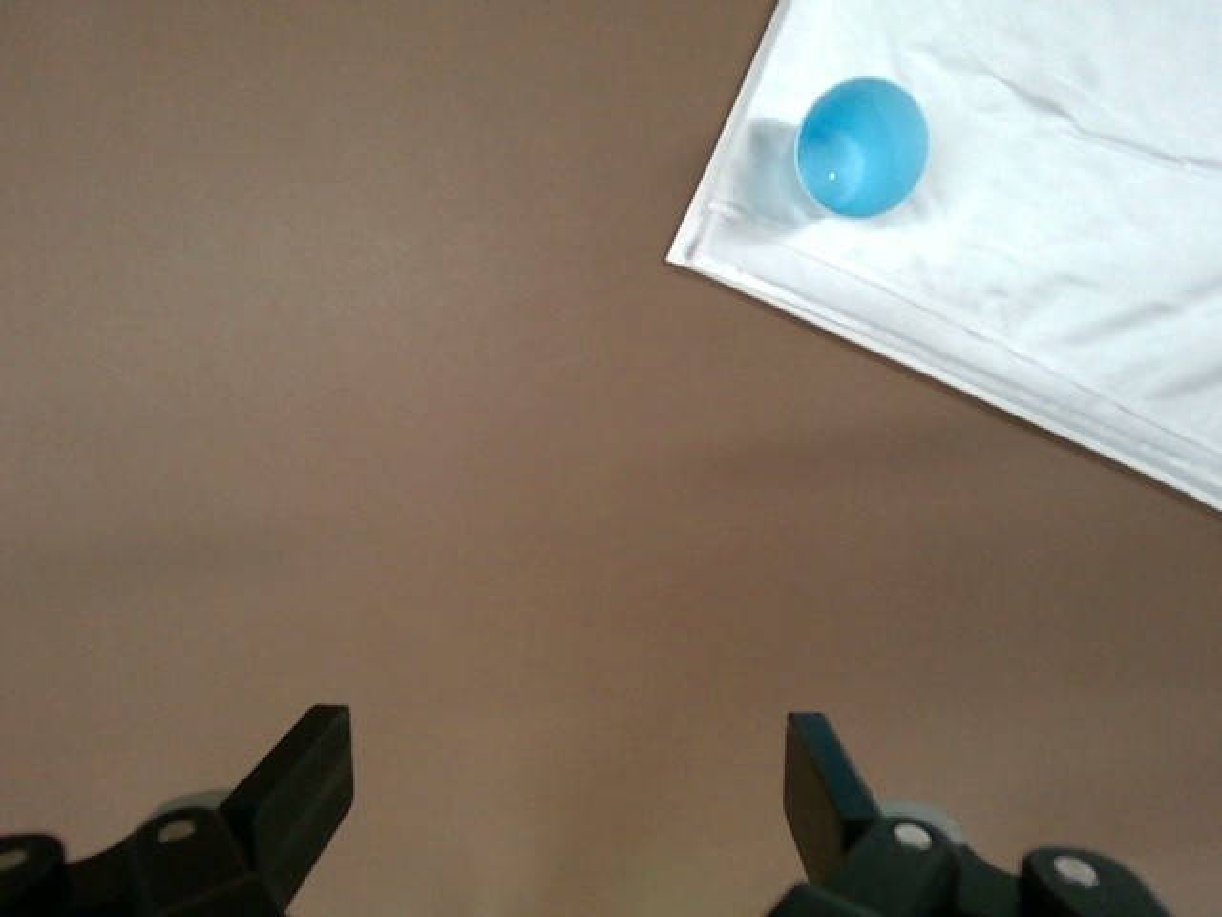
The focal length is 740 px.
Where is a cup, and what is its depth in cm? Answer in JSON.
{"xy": [860, 146], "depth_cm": 47.2}
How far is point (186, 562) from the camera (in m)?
0.56
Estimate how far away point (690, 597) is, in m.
0.57
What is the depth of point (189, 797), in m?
0.62
